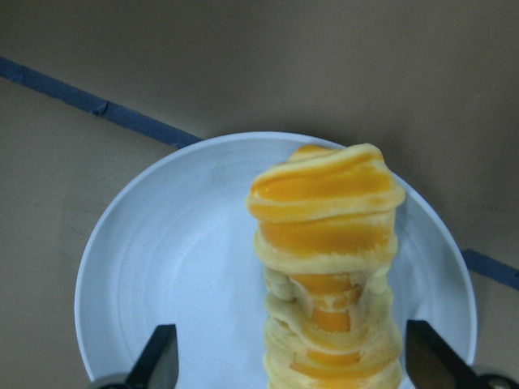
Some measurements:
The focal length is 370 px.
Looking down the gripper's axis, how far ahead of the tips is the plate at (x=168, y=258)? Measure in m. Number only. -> 0.050
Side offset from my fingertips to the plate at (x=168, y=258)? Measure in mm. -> 64 left
